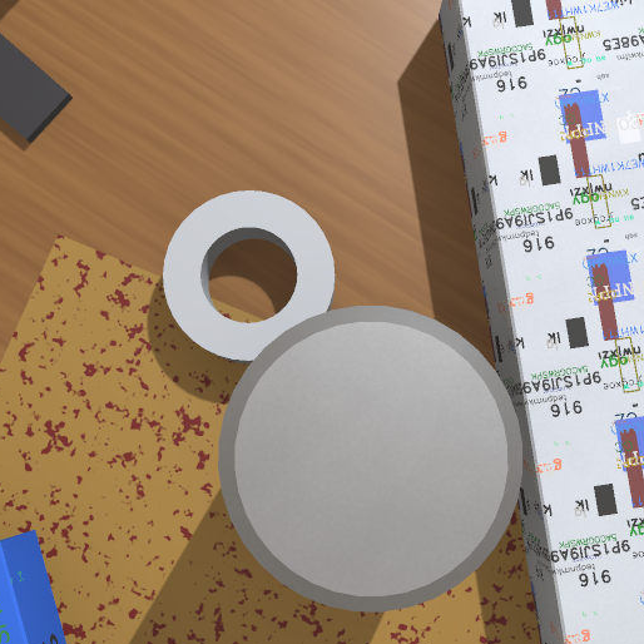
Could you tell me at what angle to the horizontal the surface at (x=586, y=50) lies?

roughly 0°

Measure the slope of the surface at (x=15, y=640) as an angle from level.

roughly 0°

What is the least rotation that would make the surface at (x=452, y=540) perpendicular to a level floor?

roughly 90°

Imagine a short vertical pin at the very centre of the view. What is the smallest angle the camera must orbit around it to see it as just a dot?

roughly 6°

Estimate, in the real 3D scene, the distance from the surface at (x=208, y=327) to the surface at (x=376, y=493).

roughly 12.3 centimetres

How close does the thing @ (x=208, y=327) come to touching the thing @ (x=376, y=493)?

roughly 0.5 centimetres

